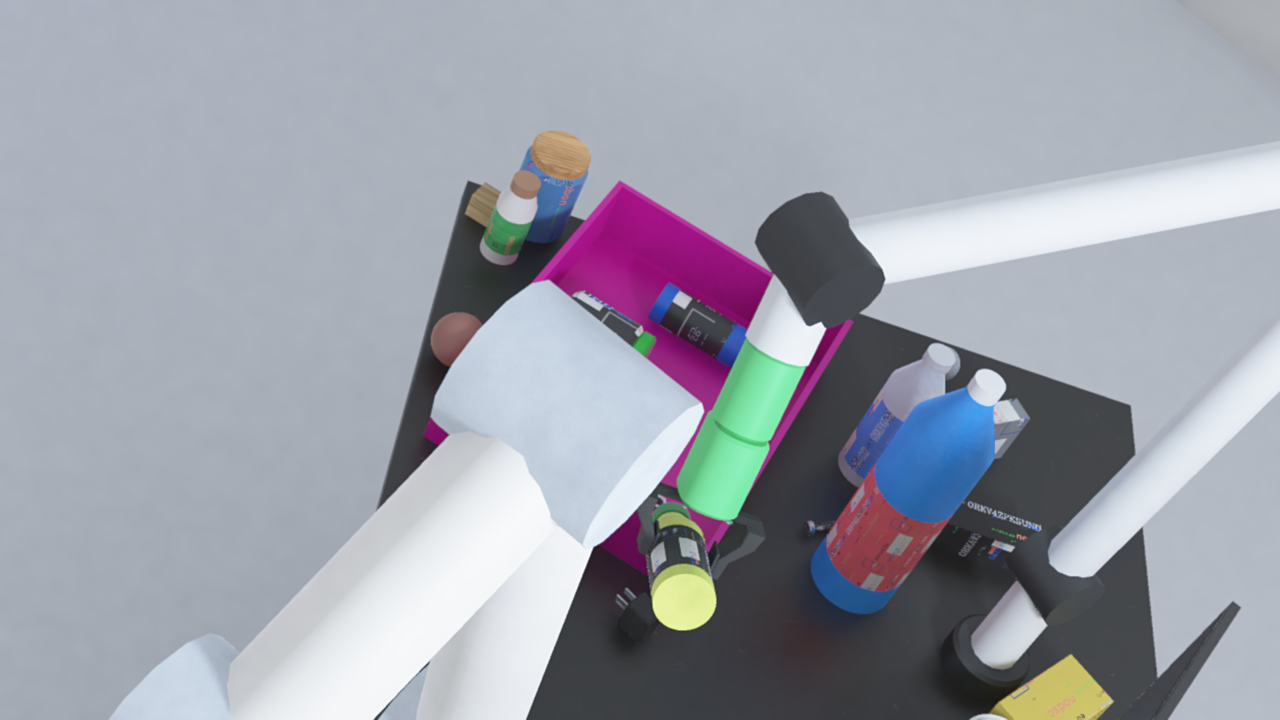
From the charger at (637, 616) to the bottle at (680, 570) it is 0.45 metres.
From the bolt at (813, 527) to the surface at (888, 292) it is 1.70 metres.
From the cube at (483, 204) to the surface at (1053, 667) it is 0.77 metres.
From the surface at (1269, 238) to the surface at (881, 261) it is 3.09 metres.
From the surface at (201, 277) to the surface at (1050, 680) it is 1.68 metres.
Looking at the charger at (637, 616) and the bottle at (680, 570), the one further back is the charger.
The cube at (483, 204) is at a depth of 2.10 metres.
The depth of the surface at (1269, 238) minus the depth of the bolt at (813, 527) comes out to 2.20 metres.
